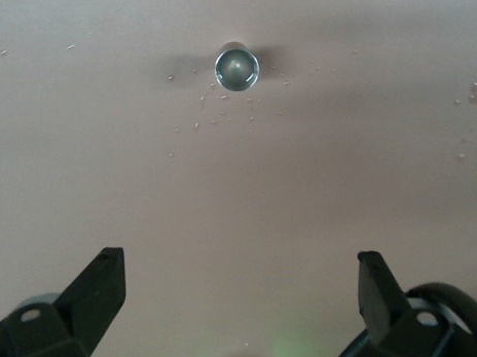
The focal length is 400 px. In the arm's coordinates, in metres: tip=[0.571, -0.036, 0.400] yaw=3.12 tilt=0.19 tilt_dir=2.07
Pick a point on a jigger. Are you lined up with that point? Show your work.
Jigger: at (236, 68)
Going straight down, the gripper lands at: (232, 93)
Error right in the image ≈ 0.006 m
Error up in the image ≈ 0.048 m
Image right, in the arm's axes = (cos(yaw), sin(yaw)) = (cos(3.12), sin(3.12)) = (-1.000, 0.022)
Image up, in the arm's axes = (-sin(yaw), cos(yaw)) = (-0.022, -1.000)
Move = error right × image right + error up × image up = 0.006 × (-1.000, 0.022) + 0.048 × (-0.022, -1.000) = (-0.007, -0.048) m
Target = tip + move = (0.571, -0.036) + (-0.007, -0.048) = (0.564, -0.084) m
Distance to move = √((-0.007)² + (-0.048)²) = 0.049 m
Lined up (within 0.02 m)? 0.049 ≥ 0.02, so no
